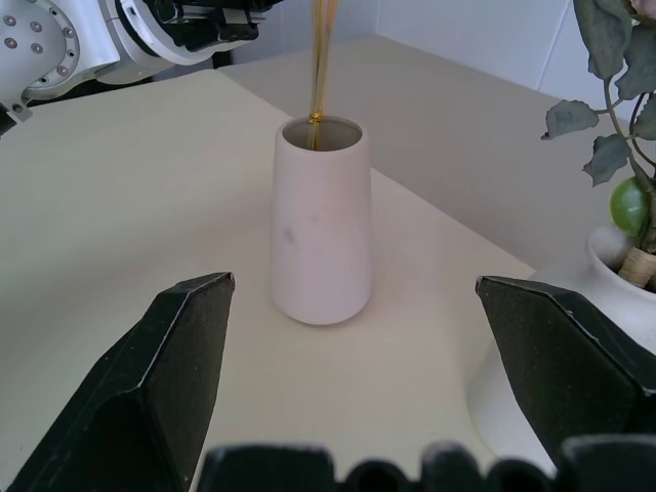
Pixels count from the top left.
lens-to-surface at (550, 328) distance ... 8 cm
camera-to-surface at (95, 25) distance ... 22 cm
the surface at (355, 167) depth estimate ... 24 cm
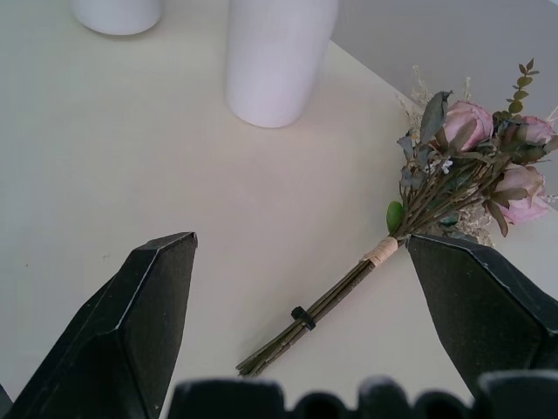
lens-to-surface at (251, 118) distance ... 31 cm
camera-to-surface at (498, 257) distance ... 7 cm
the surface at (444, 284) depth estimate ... 8 cm
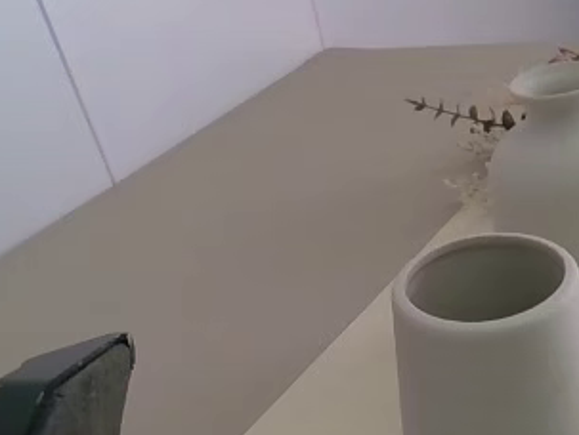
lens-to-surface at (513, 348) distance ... 20 cm
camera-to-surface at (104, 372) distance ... 9 cm
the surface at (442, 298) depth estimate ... 24 cm
